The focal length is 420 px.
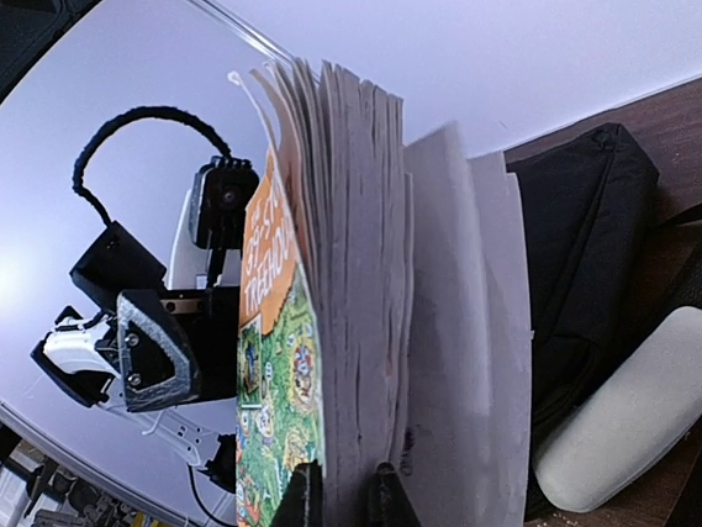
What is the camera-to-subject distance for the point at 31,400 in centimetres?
65.6

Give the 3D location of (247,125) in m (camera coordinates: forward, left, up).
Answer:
(0.879, 0.230, 0.308)

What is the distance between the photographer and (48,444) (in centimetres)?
65.4

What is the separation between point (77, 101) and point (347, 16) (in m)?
0.587

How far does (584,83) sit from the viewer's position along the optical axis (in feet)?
1.792

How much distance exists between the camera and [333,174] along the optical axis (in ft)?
0.294

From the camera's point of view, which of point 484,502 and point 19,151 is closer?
point 484,502

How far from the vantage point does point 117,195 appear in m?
0.758

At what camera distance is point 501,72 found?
2.082 ft

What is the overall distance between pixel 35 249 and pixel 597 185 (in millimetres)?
932

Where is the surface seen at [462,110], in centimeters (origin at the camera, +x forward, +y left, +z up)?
(77.5, -22.2, 30.2)

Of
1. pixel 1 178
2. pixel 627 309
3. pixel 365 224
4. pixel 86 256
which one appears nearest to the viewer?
pixel 365 224

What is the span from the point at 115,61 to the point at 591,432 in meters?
1.014

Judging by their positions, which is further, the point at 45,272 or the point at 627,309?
the point at 45,272

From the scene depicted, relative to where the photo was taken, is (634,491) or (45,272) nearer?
(634,491)

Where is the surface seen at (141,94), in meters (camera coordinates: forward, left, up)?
(0.769, 0.448, 0.362)

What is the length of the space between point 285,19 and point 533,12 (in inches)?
21.26

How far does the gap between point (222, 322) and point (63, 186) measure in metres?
0.699

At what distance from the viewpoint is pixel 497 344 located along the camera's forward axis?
116mm

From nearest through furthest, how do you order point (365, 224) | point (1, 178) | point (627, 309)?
point (365, 224) → point (627, 309) → point (1, 178)

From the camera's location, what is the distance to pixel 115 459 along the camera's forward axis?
719 mm

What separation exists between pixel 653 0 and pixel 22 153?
3.632ft

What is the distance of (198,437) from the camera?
1.907 ft
